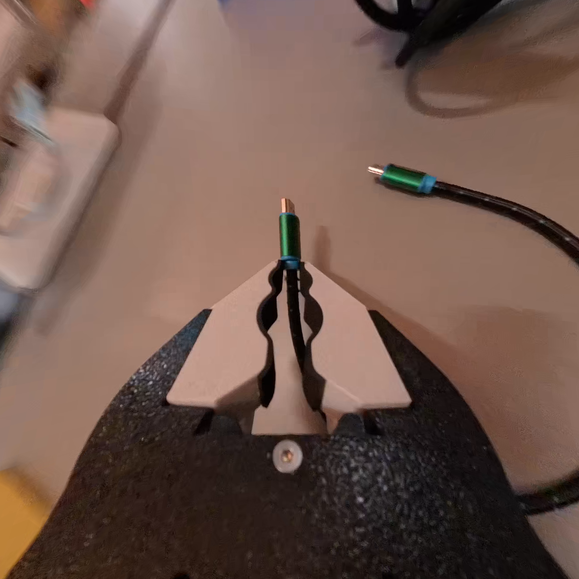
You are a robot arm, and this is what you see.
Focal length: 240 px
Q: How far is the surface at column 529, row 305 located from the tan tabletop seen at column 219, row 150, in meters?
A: 0.263 m
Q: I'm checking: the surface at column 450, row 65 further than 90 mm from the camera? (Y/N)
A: Y
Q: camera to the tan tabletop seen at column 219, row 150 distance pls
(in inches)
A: 9.2 in
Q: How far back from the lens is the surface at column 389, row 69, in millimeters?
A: 194 mm
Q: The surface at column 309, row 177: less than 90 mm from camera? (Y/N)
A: N
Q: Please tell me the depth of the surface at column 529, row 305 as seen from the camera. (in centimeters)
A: 13.2 cm
